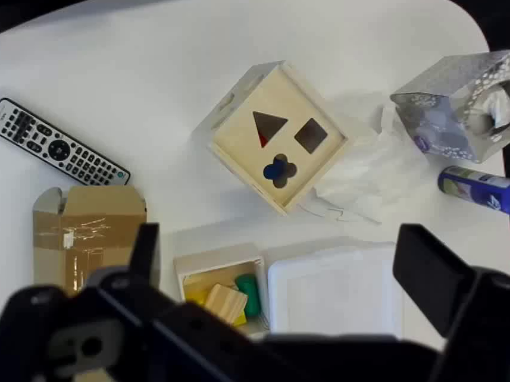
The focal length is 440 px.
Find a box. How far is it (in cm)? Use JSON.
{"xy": [468, 107], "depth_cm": 59.5}
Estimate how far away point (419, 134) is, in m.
0.699
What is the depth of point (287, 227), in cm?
73.2
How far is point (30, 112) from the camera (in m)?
0.612
